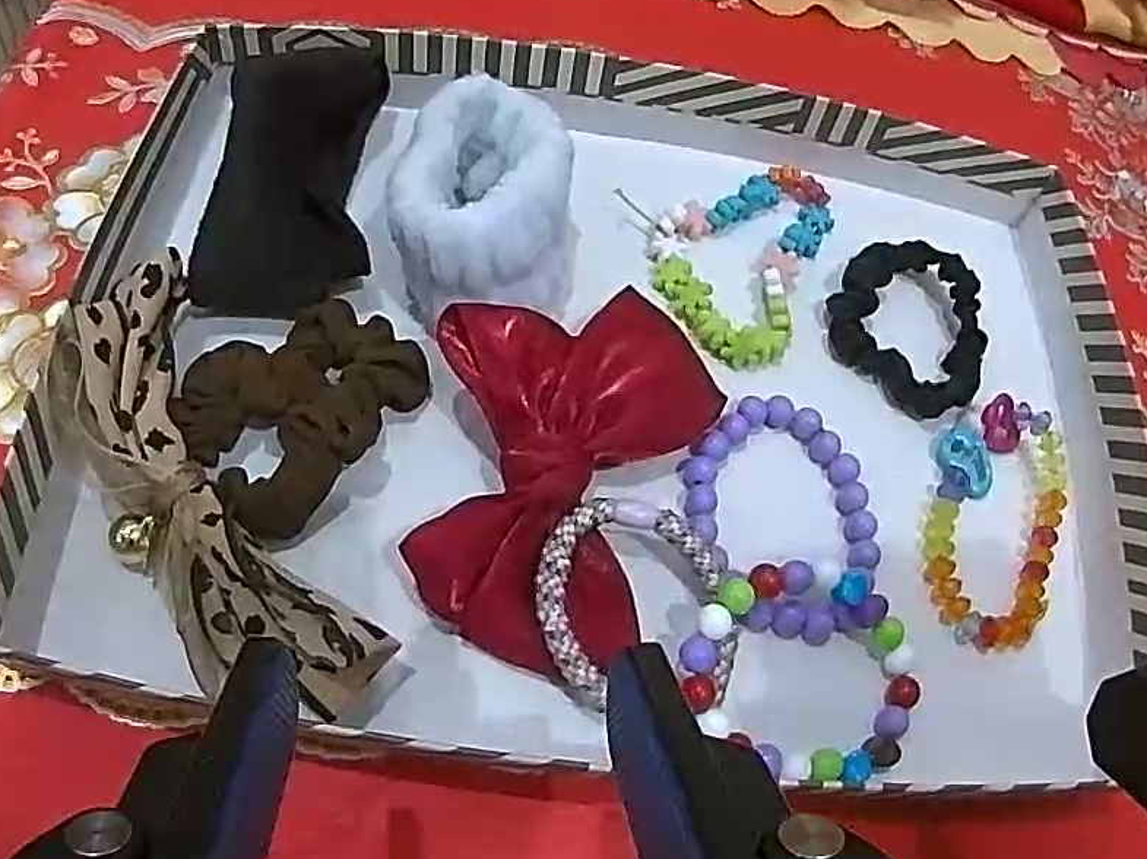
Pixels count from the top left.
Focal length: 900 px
1. Not the length, the width: how wide is the white wristband at [479, 186] in centimetres?
5.2 cm.
2. Can you measure the leopard bow at [197, 493] to the black scrunchie at [903, 325] in centimetres?
23.5 cm.
3. What's the length of the vector from the red bow at [560, 434] to the brown scrunchie at [300, 420] in centimetres?
6.8 cm.
